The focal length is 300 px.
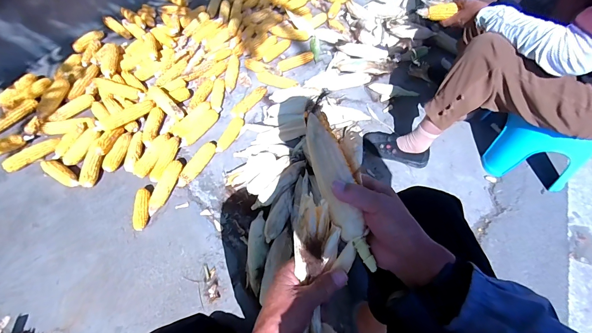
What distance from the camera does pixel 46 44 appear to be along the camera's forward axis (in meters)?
1.396

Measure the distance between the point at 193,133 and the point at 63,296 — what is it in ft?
2.112

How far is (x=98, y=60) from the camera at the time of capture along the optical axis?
53.98 inches

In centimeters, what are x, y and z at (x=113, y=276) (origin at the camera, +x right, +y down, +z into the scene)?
(-53.4, 32.1, 86.4)

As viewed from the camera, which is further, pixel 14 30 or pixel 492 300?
pixel 14 30

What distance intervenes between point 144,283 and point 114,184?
393mm

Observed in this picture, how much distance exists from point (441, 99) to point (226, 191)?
76.4cm

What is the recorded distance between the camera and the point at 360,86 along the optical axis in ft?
4.538

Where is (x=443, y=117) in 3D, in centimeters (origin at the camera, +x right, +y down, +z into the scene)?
(45.8, -15.4, 91.8)

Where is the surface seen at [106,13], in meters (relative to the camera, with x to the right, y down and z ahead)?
(-1.020, -0.820, 1.587)

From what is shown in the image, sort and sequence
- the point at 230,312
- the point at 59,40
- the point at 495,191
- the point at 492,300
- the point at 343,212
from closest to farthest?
the point at 492,300 → the point at 343,212 → the point at 230,312 → the point at 495,191 → the point at 59,40

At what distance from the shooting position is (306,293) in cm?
35.4

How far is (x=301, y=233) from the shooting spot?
355 millimetres

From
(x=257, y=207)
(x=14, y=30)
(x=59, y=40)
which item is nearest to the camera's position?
(x=257, y=207)

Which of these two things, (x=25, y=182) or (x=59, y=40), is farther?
(x=59, y=40)

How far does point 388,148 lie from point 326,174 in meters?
0.798

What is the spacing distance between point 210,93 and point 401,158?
0.840m

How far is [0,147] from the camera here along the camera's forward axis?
42.08 inches

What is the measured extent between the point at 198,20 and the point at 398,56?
107.4 cm

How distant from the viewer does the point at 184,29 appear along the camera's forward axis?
1.594 meters

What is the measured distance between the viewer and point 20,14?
1280 millimetres

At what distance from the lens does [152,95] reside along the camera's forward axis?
47.94 inches

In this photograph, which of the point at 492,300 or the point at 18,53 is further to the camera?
the point at 18,53
